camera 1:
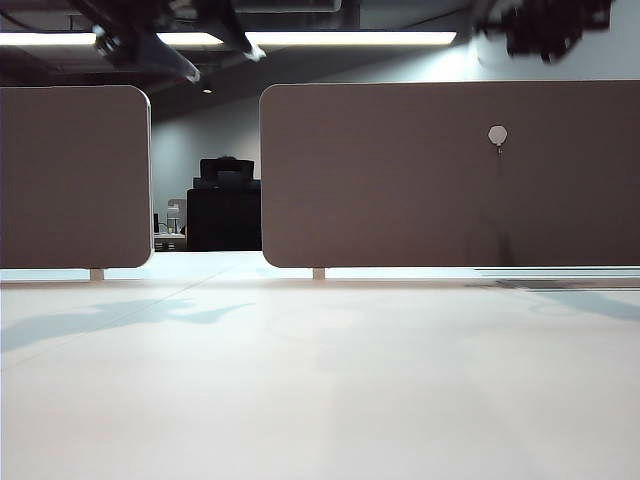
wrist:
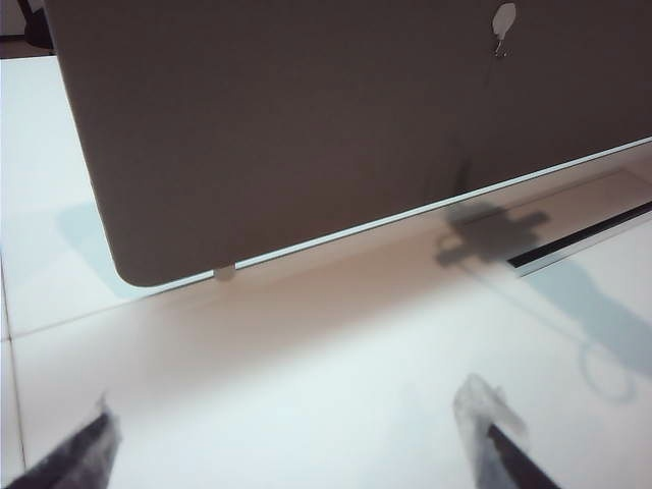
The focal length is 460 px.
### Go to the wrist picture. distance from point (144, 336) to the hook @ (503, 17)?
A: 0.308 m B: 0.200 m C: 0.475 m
C

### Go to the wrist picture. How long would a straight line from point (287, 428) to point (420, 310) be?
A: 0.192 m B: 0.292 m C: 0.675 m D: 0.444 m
A

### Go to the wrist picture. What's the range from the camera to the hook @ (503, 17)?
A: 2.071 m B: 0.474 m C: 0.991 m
B

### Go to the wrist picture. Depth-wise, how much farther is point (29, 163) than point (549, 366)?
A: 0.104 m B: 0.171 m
B

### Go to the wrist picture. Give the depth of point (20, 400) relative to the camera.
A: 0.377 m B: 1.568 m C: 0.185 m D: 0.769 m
A

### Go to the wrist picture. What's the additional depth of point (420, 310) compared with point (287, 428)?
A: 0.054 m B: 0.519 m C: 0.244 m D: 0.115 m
D

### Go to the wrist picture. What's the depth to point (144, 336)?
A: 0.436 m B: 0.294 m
A

